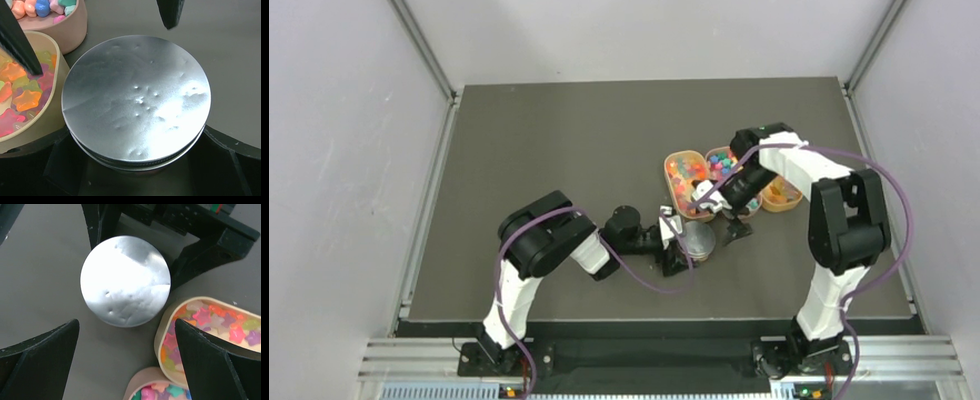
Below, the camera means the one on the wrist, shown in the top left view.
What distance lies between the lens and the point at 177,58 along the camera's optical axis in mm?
98

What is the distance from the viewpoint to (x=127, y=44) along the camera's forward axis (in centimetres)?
10.6

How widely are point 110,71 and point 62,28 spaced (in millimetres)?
99

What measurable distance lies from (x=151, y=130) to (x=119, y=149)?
1.7cm

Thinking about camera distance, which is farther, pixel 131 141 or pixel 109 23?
pixel 109 23

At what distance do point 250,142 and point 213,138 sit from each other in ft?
0.237

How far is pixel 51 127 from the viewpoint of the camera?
0.419 feet

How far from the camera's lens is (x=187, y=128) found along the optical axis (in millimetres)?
77

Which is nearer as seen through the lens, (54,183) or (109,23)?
(54,183)

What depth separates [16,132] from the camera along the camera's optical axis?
0.349 feet

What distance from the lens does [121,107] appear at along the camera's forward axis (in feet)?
0.275

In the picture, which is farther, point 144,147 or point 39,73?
point 39,73

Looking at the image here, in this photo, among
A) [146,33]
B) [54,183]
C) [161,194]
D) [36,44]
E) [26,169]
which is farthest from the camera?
[146,33]

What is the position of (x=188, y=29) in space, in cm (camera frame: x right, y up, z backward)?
(7.2, 8.4, -20.4)

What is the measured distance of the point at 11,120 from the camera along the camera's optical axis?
13.0 centimetres

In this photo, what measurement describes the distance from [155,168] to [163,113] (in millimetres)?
26

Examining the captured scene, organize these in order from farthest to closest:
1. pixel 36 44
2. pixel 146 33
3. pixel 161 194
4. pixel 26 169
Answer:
pixel 146 33, pixel 36 44, pixel 161 194, pixel 26 169

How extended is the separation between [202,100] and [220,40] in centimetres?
14.5

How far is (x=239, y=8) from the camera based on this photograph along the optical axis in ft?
0.720

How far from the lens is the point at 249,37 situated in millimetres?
193

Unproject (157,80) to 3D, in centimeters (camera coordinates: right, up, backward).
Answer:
(1.5, 0.9, -9.1)

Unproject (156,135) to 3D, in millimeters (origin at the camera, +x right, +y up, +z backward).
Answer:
(12, -17, -76)

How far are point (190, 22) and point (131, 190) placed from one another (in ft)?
0.651
